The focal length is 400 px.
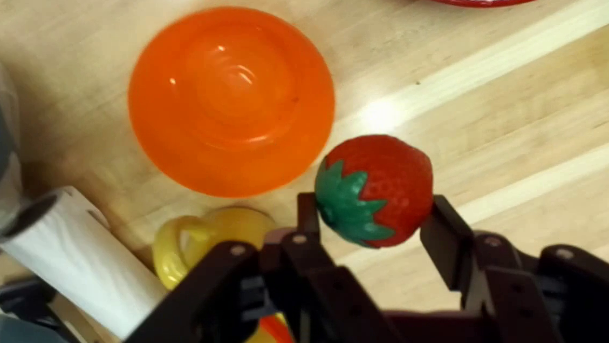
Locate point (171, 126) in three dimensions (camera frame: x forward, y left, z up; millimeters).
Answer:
(264, 89, 30)

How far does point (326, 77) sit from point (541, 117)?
17.9 centimetres

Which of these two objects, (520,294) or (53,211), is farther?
(53,211)

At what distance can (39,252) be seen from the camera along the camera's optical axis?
0.261 metres

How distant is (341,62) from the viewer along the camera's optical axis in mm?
269

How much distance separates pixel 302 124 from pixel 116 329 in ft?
0.707

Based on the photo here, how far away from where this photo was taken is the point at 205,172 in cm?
27.3

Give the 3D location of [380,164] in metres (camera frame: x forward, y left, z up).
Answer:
(0.147, -0.028, 0.003)

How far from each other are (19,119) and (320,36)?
196 millimetres

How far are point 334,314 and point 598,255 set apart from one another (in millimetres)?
432

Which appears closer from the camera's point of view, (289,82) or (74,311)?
(289,82)

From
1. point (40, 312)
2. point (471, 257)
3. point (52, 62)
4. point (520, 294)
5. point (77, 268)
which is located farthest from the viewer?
point (40, 312)

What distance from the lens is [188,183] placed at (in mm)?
262

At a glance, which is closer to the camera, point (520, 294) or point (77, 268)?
point (520, 294)

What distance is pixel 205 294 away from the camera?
96 millimetres

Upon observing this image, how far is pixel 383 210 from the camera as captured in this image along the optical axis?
145 millimetres

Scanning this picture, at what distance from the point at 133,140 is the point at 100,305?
0.125 m

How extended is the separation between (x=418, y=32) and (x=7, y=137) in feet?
0.853

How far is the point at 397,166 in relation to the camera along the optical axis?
14.6cm

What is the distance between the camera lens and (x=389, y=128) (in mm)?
300

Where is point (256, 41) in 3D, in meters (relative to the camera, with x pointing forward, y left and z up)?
(0.253, 0.031, 0.082)

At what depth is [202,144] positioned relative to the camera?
27.9 centimetres

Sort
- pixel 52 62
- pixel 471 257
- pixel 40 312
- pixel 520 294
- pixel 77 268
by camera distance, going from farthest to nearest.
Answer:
1. pixel 40 312
2. pixel 77 268
3. pixel 52 62
4. pixel 471 257
5. pixel 520 294
